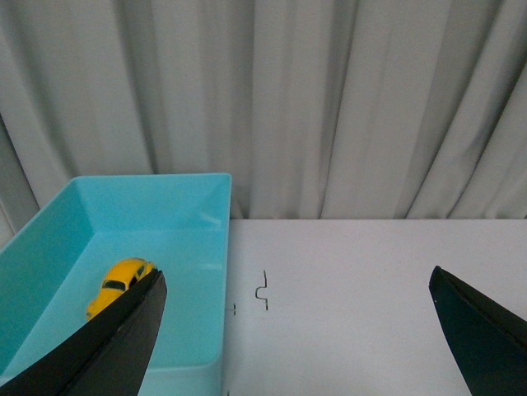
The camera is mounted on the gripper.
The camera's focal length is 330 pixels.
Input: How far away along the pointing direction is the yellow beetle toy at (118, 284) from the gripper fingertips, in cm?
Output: 20.9 cm
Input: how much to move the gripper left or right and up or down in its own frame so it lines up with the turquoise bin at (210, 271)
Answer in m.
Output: left by 0.083 m / down by 0.246 m
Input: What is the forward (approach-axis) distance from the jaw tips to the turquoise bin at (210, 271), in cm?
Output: 27.5 cm
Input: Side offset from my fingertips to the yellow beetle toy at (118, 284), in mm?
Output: left by 179 mm
